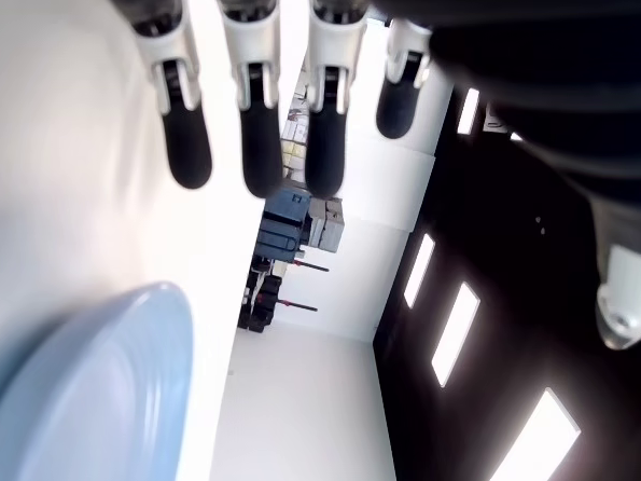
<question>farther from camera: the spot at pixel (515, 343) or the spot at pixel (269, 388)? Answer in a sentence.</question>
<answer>As for the spot at pixel (515, 343) and the spot at pixel (269, 388), the farther away is the spot at pixel (269, 388).</answer>
